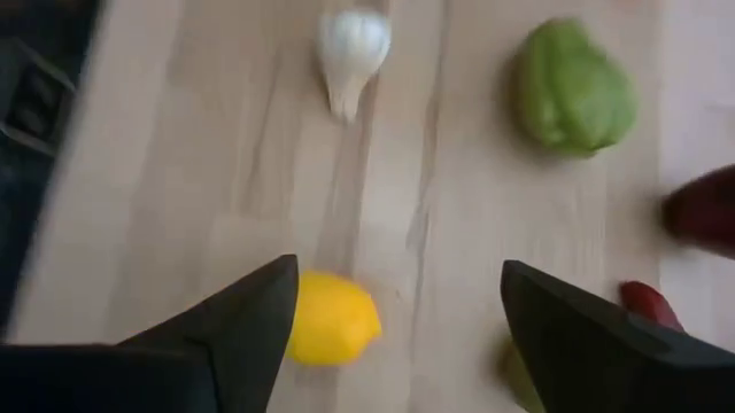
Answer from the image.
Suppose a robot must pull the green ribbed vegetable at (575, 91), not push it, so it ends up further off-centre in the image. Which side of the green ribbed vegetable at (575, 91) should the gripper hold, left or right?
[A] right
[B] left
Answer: [A]
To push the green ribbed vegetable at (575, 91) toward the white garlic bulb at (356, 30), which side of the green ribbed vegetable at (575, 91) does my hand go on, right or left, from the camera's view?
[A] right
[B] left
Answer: [A]
